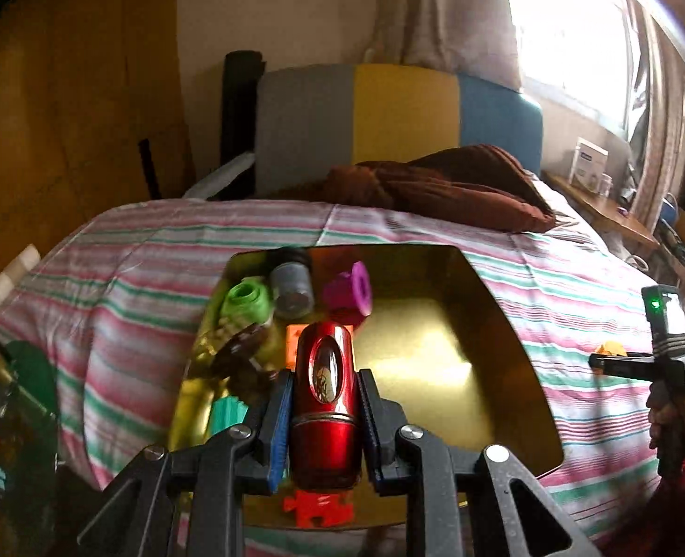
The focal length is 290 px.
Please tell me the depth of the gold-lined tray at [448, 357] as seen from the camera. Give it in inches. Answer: About 10.7 inches
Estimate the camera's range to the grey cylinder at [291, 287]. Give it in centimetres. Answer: About 28.5 centimetres
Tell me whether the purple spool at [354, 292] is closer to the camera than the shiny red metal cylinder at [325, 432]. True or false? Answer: False
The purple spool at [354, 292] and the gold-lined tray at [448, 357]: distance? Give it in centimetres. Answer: About 11.7 centimetres
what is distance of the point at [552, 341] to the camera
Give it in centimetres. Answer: About 28.9 centimetres
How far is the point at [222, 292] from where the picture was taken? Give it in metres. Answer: About 0.278 metres
